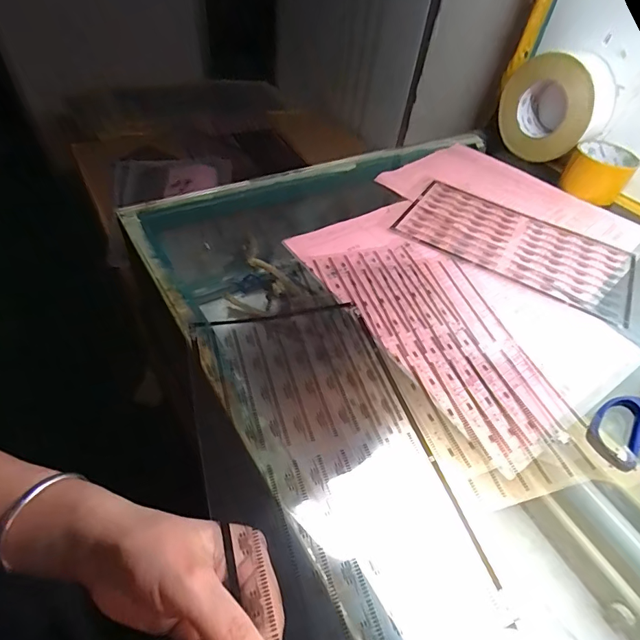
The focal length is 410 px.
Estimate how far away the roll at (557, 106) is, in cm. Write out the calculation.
Edges: (498, 105), (614, 105)
True size ≈ 17.0 cm
Size in the image = 614 - 498 = 116 px
Depth = focal length × true size / size in the image = 410 × 17.0 / 116 = 60.1 cm
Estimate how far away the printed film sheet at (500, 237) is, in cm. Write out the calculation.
Edges: (410, 207), (617, 283)
True size ≈ 26.0 cm
Size in the image = √((617 - 410)² + (283 - 207)²) = 221 px
Depth = focal length × true size / size in the image = 410 × 26.0 / 221 = 48.2 cm
